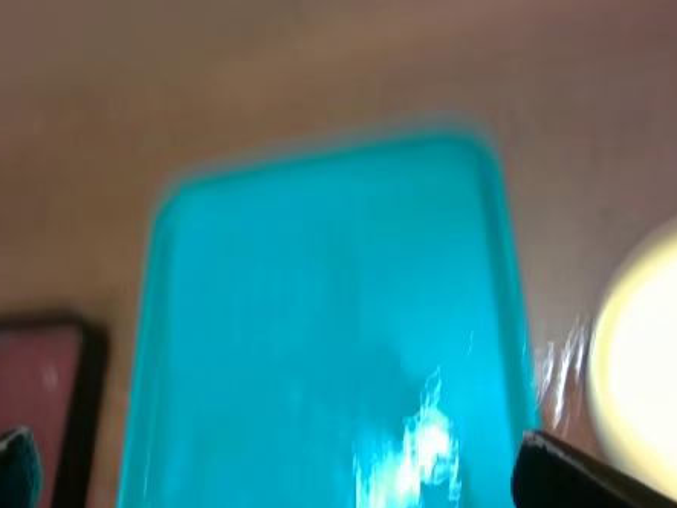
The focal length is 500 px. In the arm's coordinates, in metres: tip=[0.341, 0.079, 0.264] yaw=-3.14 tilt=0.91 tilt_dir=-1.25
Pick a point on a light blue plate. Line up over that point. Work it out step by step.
Light blue plate: pixel (333, 412)
Spot straight below the gripper: (427, 484)
Error right in the picture ≈ -0.061 m
Error up in the picture ≈ 0.049 m
Picture right, in the arm's axes = (cos(yaw), sin(yaw)) = (cos(-3.14), sin(-3.14)) = (-1.000, -0.002)
Picture up, in the arm's axes = (-sin(yaw), cos(yaw)) = (0.002, -1.000)
Move = error right × picture right + error up × picture up = -0.061 × (-1.000, -0.002) + 0.049 × (0.002, -1.000) = (0.061, -0.049) m
Target = tip + move = (0.341, 0.079) + (0.061, -0.049) = (0.402, 0.030) m
Distance to move = √(0.061² + (-0.049)²) = 0.078 m
Already lined up (within 0.02 m)? 0.078 ≥ 0.02, so no
